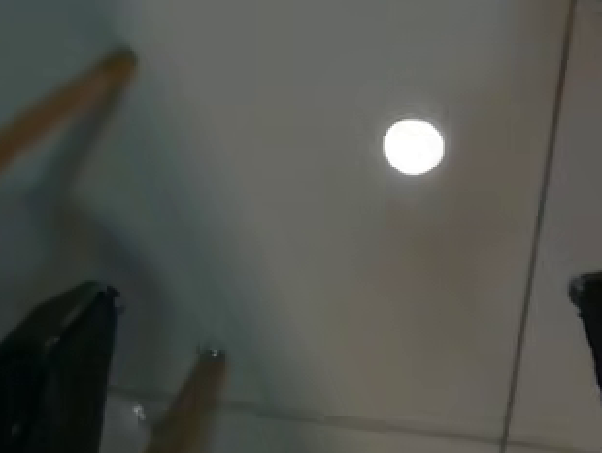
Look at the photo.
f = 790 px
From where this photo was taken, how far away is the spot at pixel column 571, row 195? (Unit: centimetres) 66.1 centimetres.
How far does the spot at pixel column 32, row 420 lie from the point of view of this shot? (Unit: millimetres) 78 millimetres.
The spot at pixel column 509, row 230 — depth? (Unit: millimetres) 689 millimetres.
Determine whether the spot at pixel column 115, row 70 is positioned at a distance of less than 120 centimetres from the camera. Yep.
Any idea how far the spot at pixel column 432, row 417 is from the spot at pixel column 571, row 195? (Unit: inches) 10.8 inches.
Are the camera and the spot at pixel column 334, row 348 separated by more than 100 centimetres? Nope.
